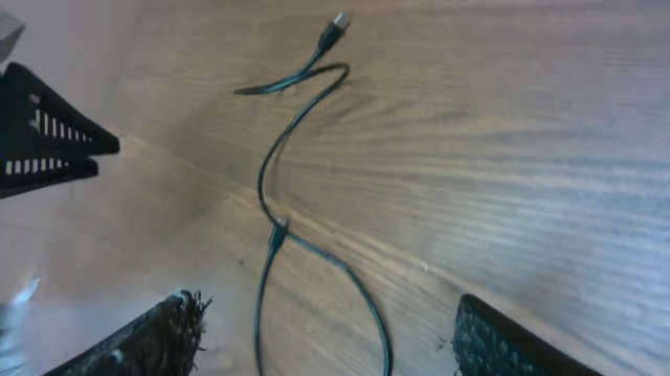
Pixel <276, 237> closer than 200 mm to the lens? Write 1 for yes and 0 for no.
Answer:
0
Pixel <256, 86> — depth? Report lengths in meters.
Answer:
Looks like 0.408 m.
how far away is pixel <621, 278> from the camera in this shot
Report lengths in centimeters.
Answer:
19.0 cm.
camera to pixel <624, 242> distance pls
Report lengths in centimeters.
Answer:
Pixel <624, 242> sits about 19.2 cm away.
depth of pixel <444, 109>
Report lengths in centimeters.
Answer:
The camera is 27.2 cm from pixel <444, 109>.
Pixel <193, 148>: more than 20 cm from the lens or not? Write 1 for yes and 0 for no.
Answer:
1
